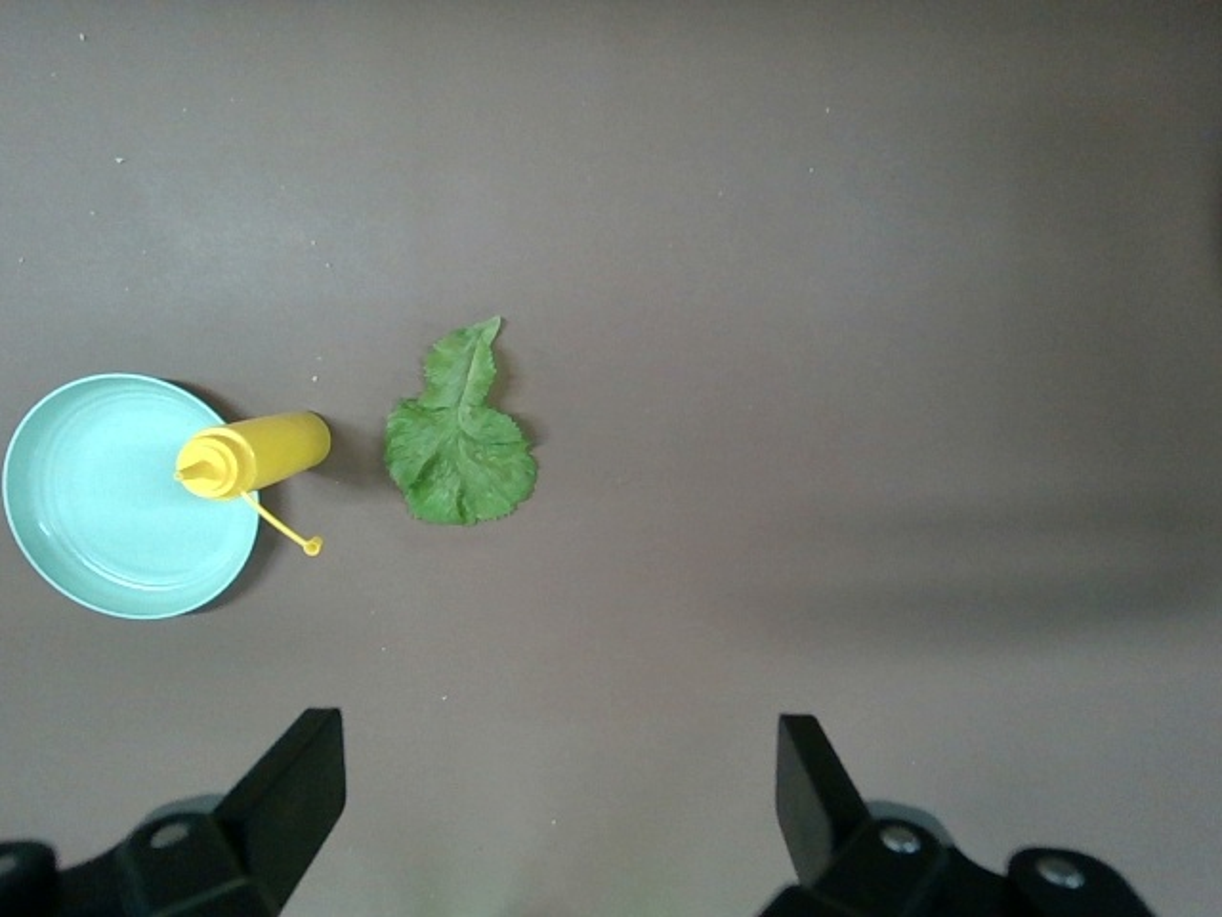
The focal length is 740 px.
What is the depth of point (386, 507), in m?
0.613
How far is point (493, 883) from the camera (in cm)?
67.0
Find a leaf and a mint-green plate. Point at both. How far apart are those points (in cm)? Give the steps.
Leaf: pixel (461, 463), depth ≈ 59.8 cm
Mint-green plate: pixel (104, 520), depth ≈ 60.2 cm
Gap in the image plane ≈ 29.9 cm
Depth gap = 60.2 − 59.8 = 0.4 cm
Distance = √(gap in the image plane² + depth gap²) = √(29.9² + 0.4²) = 29.9 cm
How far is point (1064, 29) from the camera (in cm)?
56.6
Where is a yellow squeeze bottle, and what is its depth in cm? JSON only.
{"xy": [231, 459], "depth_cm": 45.3}
